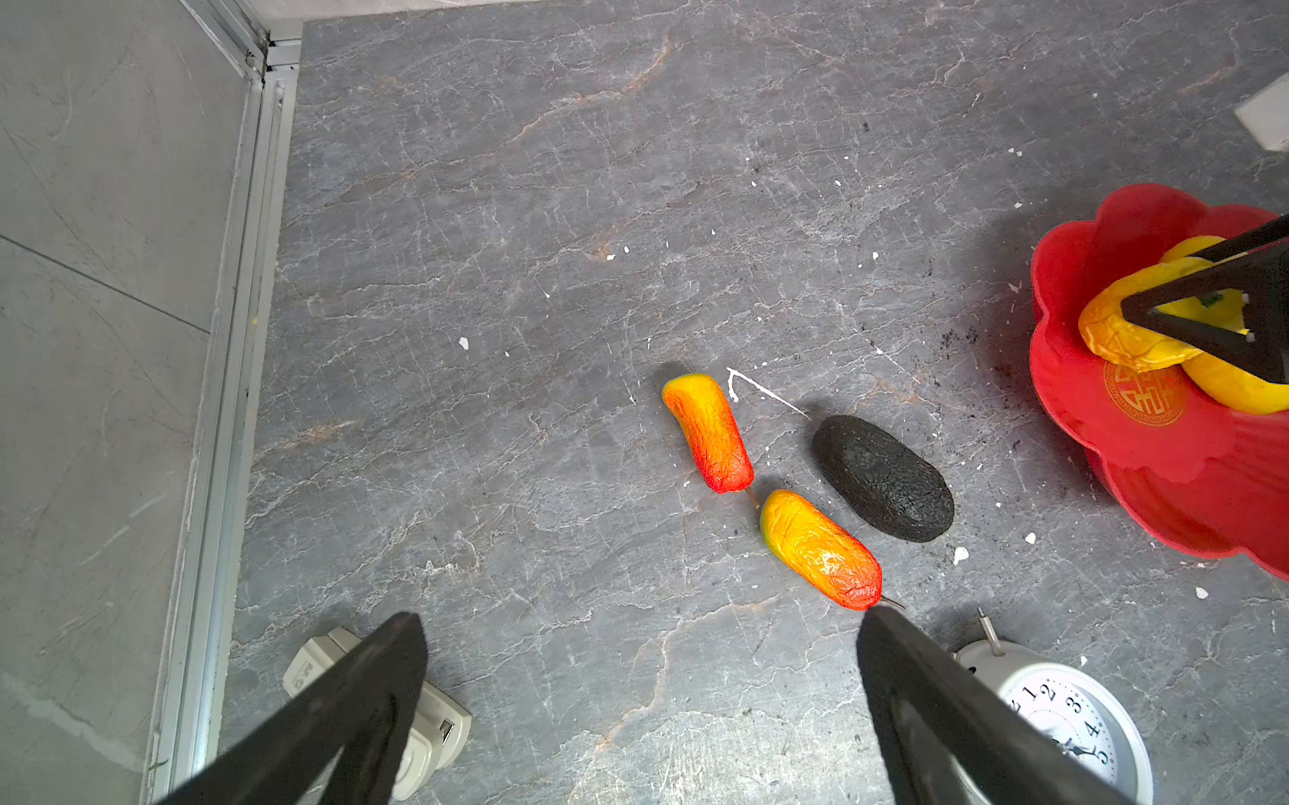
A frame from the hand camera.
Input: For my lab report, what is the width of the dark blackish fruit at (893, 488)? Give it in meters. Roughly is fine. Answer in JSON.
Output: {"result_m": 0.05}
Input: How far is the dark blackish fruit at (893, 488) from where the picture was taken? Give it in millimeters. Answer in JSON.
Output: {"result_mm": 274}
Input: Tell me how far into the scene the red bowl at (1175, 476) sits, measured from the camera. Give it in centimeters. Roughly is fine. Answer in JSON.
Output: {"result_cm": 31}
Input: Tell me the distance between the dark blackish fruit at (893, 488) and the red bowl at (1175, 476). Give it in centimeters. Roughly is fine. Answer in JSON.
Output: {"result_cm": 21}
